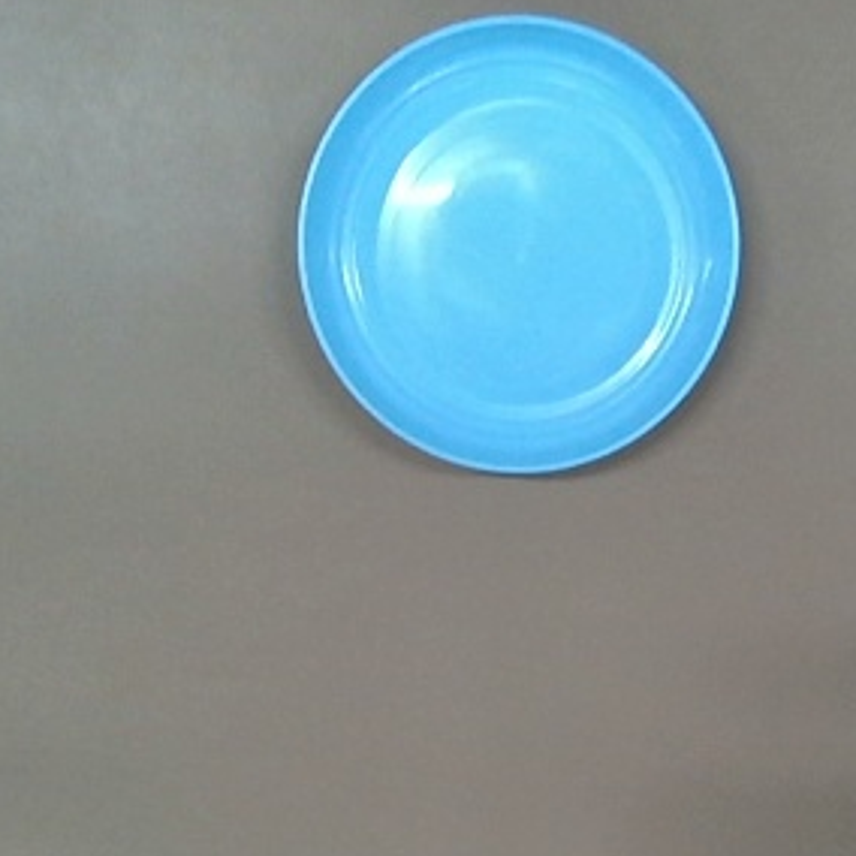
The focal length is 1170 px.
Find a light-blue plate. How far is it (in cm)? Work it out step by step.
Location: (519, 206)
Endpoints: (518, 16), (518, 471)
Apparent size = 471 - 16 = 455 px
Real size ≈ 20.0 cm
Depth = focal length · real size / apparent size = 1170 · 20.0 / 455 = 51.4 cm
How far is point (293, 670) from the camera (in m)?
0.59
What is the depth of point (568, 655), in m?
0.59
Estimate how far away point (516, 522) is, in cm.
57.5
